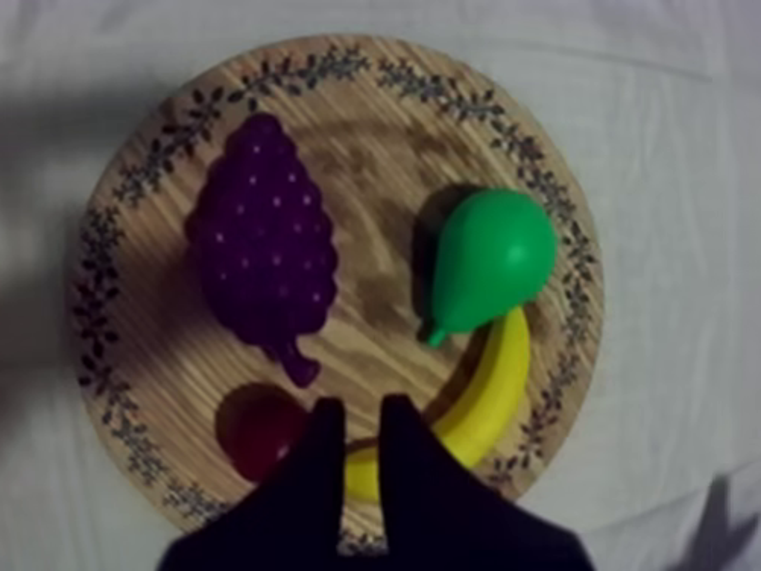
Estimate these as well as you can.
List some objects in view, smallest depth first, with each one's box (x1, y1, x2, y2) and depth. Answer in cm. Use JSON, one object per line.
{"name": "purple toy grapes", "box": [190, 114, 337, 387], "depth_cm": 27.6}
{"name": "dark red object", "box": [220, 390, 308, 483], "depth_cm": 29.4}
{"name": "green toy pear", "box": [427, 188, 557, 346], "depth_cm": 29.7}
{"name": "yellow plastic object", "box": [345, 307, 530, 501], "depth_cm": 32.8}
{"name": "round wooden plate", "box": [70, 36, 603, 530], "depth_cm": 33.4}

